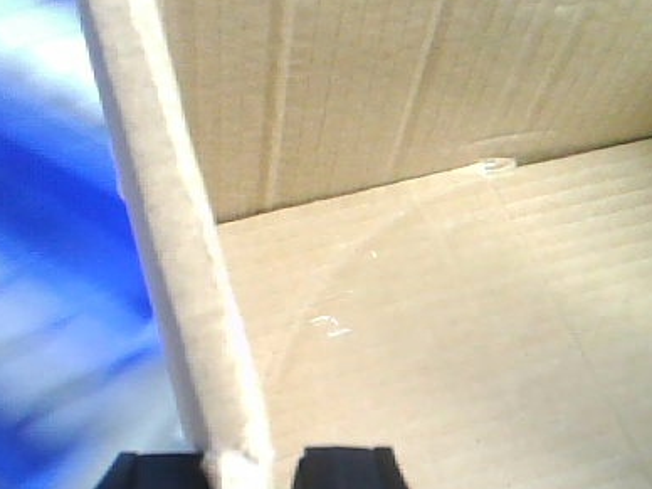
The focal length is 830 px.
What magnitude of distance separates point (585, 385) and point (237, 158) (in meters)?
0.157

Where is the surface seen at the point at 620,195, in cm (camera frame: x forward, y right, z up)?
(37.5, 12.6, 2.1)

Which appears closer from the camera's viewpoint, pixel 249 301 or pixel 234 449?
pixel 234 449

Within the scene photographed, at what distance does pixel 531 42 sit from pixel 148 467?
25.8 cm

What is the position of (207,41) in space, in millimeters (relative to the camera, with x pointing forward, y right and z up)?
(264, -38, 65)

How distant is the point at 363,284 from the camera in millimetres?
336

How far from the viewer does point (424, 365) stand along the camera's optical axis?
0.320m

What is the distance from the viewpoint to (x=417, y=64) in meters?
0.306

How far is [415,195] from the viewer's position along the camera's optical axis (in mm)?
361

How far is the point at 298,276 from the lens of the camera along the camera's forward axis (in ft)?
1.098

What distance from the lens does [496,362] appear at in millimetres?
325

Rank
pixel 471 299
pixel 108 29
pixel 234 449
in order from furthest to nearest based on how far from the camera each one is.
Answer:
pixel 471 299 → pixel 108 29 → pixel 234 449

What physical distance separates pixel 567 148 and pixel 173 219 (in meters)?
0.298

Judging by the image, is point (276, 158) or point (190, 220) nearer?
point (190, 220)

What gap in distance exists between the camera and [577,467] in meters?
0.307

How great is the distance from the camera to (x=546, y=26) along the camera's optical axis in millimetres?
311

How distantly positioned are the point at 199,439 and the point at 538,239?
10.83 inches

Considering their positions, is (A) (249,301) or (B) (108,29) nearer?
(B) (108,29)

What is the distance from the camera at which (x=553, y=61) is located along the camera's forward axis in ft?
1.082

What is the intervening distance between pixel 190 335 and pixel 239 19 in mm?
171

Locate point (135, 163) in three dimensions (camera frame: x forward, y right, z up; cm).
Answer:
(12.0, -2.8, 1.2)

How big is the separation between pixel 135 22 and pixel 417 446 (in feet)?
0.707

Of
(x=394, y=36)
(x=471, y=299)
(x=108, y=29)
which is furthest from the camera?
(x=471, y=299)
